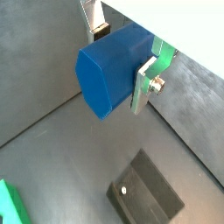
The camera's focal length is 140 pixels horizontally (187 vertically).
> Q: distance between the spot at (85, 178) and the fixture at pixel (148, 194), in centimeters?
~14.3 cm
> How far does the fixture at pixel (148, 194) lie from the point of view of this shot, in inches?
Approximately 11.9 in.
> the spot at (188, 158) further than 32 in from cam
nope
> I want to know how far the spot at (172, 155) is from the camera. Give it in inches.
Estimated at 14.1 in.
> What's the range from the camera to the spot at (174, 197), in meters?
I'd estimate 0.280 m.
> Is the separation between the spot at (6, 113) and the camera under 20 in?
yep
